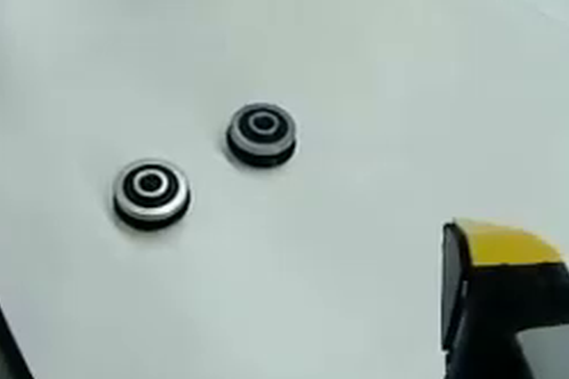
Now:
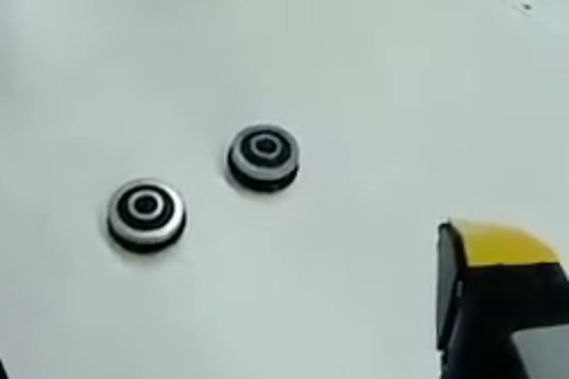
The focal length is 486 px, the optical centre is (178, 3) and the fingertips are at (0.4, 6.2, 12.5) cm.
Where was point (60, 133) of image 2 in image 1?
[60, 120]
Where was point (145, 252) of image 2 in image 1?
[150, 229]
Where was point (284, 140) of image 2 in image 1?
[281, 117]
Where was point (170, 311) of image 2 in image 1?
[175, 290]
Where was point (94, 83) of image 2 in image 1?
[91, 71]
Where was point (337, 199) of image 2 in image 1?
[333, 175]
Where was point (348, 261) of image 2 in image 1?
[348, 233]
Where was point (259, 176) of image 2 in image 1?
[258, 153]
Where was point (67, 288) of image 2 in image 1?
[76, 267]
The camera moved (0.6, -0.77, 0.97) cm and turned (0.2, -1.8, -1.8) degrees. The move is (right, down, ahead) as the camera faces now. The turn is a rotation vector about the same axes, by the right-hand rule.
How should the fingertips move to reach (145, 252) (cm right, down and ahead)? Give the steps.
Same point in image 1: (150, 229)
Lens distortion: too large to triangulate
Estimated depth: about 23.7 cm
Right of the camera: about -1.8 cm
Down from the camera: about 13.4 cm
From the fingertips = (right, down, depth) - fingertips = (-1.8, 13.4, 23.7) - (0.4, 6.2, 12.5) = (-2.2, 7.2, 11.2) cm
Between the fingers? no
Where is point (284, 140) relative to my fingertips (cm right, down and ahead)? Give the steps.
Same point in image 1: (281, 117)
Lens distortion: small
Without the rotation = (281, 117) rotated by (-0.2, 1.8, 1.8) degrees = (293, 123)
Disparity in y = 123 - 140 = -17 px
Pixels from centre = 123 - 3 = 120 px
Depth = (focal length * move down - pixels from centre * move ahead) / disparity = (486 * (-0.77) - 120 * 0.97) / (-17) = (-374.22 - 116.4) / (-17) = -490.62 / (-17) = 28.9 cm
Right of the camera: about 6.5 cm
Down from the camera: about 8.5 cm
From the fingertips = (right, down, depth) - fingertips = (6.5, 8.5, 28.9) - (0.4, 6.2, 12.5) = (6.1, 2.3, 16.4) cm
Between the fingers? no
